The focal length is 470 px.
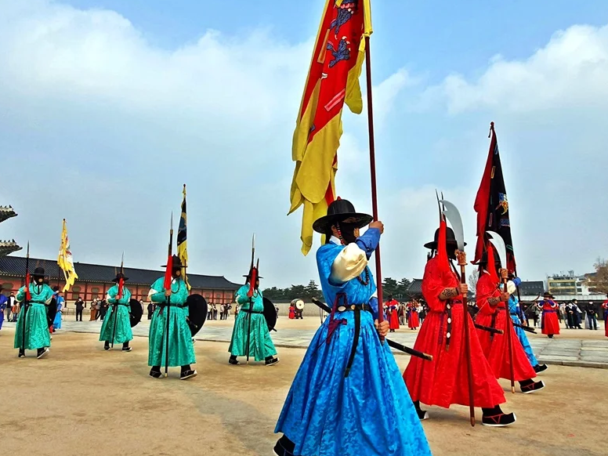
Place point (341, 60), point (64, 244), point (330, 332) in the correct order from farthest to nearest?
point (64, 244), point (341, 60), point (330, 332)

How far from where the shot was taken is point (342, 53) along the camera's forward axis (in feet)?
13.5

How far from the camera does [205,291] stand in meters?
50.3

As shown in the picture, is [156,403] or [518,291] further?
[518,291]

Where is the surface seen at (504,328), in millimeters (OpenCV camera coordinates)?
(2715, 1375, 6676)

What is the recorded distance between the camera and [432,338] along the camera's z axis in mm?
5553

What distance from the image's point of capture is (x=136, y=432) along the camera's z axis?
4.00m

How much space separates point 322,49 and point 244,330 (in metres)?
6.68

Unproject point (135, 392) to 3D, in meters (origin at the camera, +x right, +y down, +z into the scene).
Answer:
(-2.17, 2.11, 5.93)

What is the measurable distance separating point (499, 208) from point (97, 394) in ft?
21.2

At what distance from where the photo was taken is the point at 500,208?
303 inches

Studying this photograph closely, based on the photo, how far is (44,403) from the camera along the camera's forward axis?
5.04 meters

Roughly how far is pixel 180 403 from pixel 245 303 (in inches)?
169

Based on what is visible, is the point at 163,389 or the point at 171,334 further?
the point at 171,334

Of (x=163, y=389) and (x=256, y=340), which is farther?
(x=256, y=340)

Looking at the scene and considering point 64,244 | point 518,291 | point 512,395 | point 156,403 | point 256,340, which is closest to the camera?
point 156,403

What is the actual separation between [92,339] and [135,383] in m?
9.42

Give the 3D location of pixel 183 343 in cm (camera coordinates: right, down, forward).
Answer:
(-195, 185, 746)

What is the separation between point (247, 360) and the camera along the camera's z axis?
9836 millimetres

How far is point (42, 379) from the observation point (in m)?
6.74

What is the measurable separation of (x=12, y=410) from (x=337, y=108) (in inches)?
174

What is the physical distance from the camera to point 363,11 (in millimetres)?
4128

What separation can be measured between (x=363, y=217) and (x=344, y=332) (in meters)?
0.85
